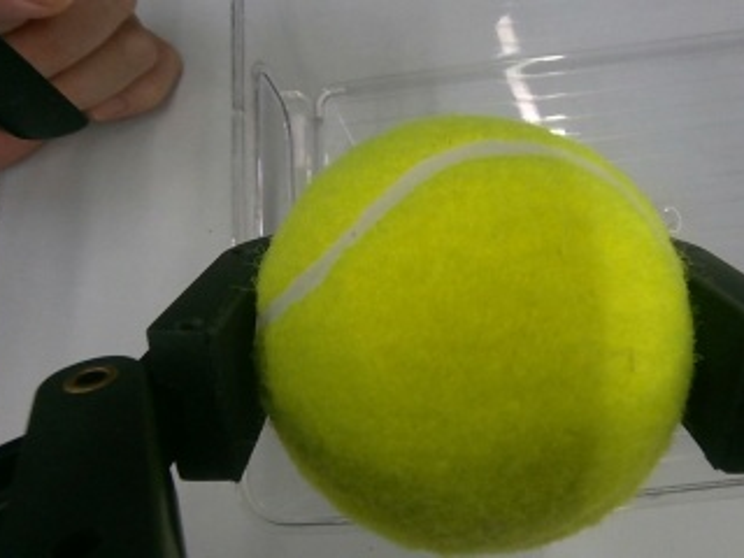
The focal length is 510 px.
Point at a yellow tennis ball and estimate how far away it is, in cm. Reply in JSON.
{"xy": [475, 342], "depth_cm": 6.6}
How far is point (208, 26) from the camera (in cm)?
23.3
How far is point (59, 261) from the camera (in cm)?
20.8
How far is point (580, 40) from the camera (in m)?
0.214
